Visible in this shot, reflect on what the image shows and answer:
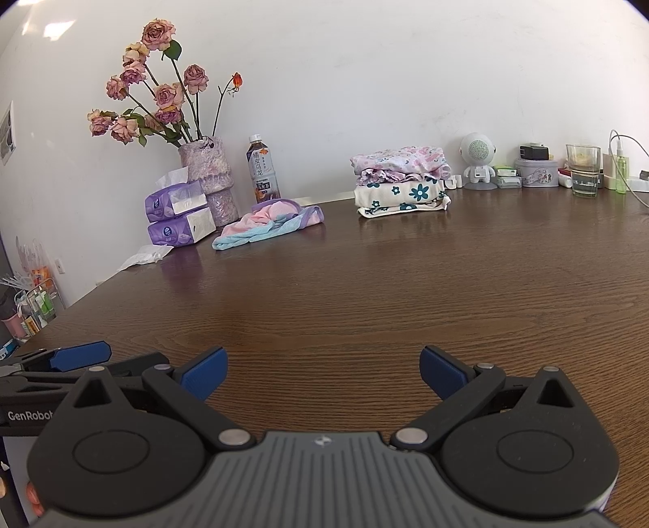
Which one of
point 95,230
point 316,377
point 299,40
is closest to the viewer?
point 316,377

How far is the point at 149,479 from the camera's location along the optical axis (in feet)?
0.121

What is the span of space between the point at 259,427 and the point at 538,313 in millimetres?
217

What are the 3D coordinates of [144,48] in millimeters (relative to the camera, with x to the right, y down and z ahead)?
(-443, -559, 488)

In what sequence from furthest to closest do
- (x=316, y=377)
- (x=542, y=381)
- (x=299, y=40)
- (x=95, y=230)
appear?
(x=95, y=230), (x=299, y=40), (x=316, y=377), (x=542, y=381)

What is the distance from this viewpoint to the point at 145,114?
0.652 m

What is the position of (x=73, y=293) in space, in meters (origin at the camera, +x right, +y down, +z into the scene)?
(-1.441, 0.108, 1.301)

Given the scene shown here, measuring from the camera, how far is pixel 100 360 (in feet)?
0.661

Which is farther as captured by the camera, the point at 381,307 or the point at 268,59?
the point at 268,59

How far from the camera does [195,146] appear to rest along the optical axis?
0.668 m

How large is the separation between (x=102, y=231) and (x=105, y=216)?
0.265 ft

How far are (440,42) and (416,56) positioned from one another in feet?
0.250

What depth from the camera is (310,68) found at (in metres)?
0.637

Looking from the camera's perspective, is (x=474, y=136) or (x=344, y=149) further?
(x=344, y=149)

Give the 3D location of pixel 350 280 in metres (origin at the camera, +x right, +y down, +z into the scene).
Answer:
(0.028, 0.006, 0.319)

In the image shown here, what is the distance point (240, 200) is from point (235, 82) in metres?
0.340

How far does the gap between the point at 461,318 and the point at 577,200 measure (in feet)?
1.577

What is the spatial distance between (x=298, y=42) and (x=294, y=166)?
0.345 m

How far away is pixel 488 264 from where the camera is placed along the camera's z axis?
0.938ft

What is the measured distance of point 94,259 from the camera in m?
1.119

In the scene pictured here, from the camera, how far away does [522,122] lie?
0.570m

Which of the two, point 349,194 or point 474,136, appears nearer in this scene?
point 474,136

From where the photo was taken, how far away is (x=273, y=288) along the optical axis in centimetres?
34.1
